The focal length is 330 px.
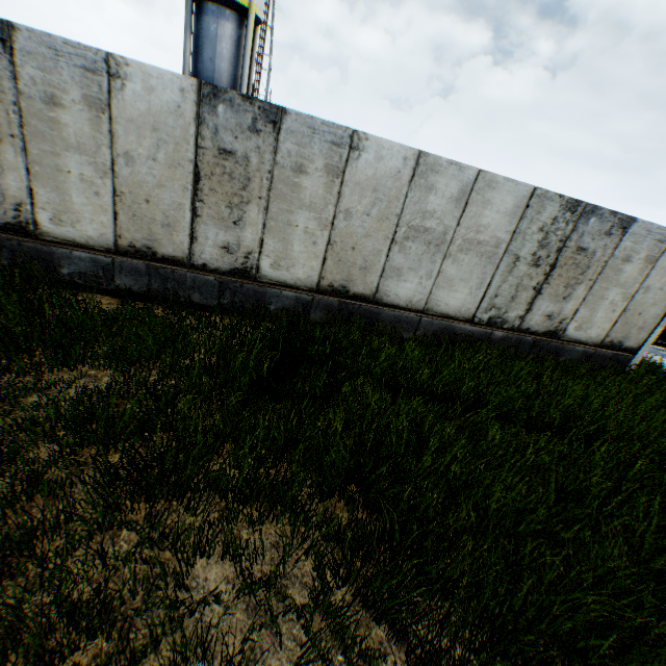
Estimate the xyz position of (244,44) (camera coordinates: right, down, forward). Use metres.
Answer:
(-5.07, -16.45, 18.97)

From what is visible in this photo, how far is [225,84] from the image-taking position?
19.3m

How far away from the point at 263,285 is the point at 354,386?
2998 mm

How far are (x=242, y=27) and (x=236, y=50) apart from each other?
1.15 m

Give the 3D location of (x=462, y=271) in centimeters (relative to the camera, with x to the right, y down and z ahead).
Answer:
(272, -130, 699)

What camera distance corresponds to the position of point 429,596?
2.65 metres

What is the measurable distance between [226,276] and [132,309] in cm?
171

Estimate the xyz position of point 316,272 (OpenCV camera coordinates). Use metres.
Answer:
(-0.32, -1.21, 6.61)

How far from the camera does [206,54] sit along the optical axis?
1852cm

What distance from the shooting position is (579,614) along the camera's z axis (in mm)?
2844

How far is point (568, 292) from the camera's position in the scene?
7570 mm

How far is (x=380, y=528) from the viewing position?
9.97 feet

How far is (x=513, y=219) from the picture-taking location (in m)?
6.60

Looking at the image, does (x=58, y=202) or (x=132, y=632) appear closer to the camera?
(x=132, y=632)

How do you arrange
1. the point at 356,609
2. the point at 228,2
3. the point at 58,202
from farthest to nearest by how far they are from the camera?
the point at 228,2 > the point at 58,202 > the point at 356,609

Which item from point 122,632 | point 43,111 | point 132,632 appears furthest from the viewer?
point 43,111

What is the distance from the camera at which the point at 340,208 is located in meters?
6.11

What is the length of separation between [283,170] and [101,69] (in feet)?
9.31

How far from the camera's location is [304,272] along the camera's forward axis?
21.6 feet

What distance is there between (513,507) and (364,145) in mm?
5675

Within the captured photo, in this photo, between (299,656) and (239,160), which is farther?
(239,160)

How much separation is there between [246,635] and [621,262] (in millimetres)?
9383

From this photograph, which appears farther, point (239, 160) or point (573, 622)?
point (239, 160)
